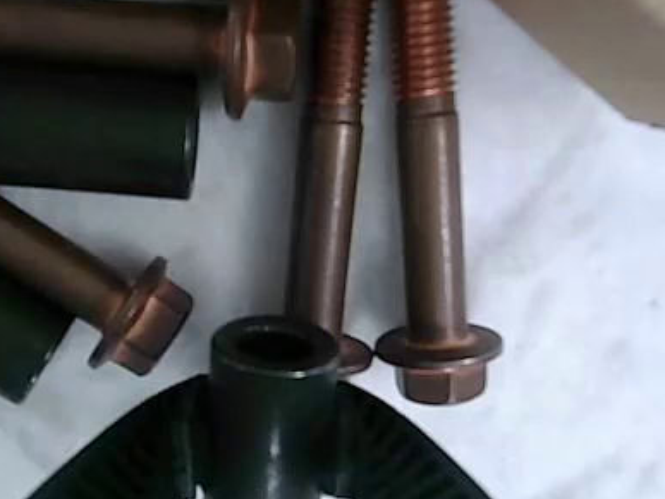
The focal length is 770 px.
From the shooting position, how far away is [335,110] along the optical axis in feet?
0.384

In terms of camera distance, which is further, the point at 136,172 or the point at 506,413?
the point at 506,413

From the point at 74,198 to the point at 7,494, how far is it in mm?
56

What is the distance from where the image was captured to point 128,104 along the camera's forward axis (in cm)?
11.0

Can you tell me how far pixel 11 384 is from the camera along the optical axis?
0.117 metres

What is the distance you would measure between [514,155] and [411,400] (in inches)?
1.73

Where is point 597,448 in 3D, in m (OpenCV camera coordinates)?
(0.050, 0.037, 0.146)

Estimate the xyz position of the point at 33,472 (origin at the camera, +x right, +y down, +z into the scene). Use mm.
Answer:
(-54, 40, 135)

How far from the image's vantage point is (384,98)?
12.6cm

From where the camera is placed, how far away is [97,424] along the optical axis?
0.440ft

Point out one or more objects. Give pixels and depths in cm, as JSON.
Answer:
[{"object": "dark sleeve", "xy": [268, 492], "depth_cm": 11.4}]

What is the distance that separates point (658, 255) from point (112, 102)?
9.5cm

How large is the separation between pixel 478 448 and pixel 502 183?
49 mm

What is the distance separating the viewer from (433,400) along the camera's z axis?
0.124m

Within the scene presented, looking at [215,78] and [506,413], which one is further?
[506,413]

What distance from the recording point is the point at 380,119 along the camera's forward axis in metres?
0.126

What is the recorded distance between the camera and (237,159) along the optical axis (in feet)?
0.414

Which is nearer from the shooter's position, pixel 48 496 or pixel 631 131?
pixel 48 496
